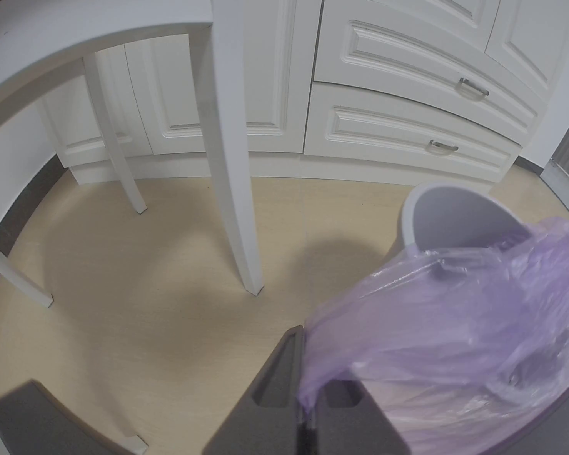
Q: Between pixel (x=225, y=127) and pixel (x=341, y=159), how much farther out is the latter? [millimetres] A rough figure will do.
A: about 381mm
Q: Between pixel (x=295, y=128) and pixel (x=258, y=170), how much farther out is the latter? [millimetres] A rough figure will do.
A: about 101mm
Q: Between pixel (x=242, y=130) and pixel (x=164, y=342), how much farther out is the latter? [millimetres] A rough figure will do.
A: about 134mm
Q: camera to pixel (x=386, y=143) distance pls
[millimetres] A rough figure will do.
A: about 458mm
Q: How far from pixel (x=341, y=159) is pixel (x=295, y=128)? [millimetres] A rough figure will do.
A: about 154mm
